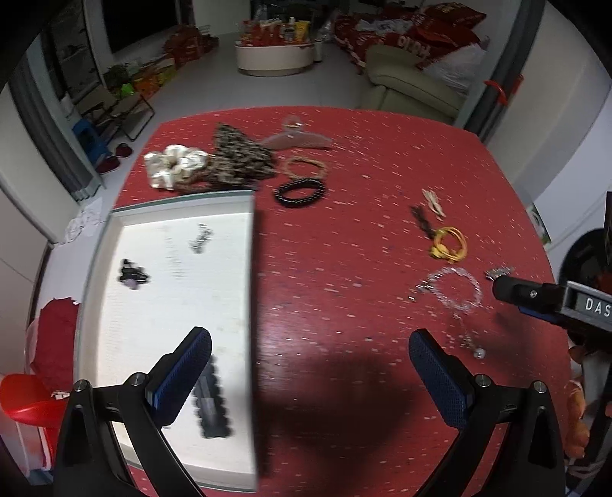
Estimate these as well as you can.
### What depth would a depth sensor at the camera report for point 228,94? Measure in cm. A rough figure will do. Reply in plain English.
Roughly 150 centimeters from the viewpoint.

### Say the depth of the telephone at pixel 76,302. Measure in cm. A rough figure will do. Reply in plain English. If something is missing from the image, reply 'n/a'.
n/a

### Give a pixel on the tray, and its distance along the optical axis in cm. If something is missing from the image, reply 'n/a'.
185,299, 22 centimeters

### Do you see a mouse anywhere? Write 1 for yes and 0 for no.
0

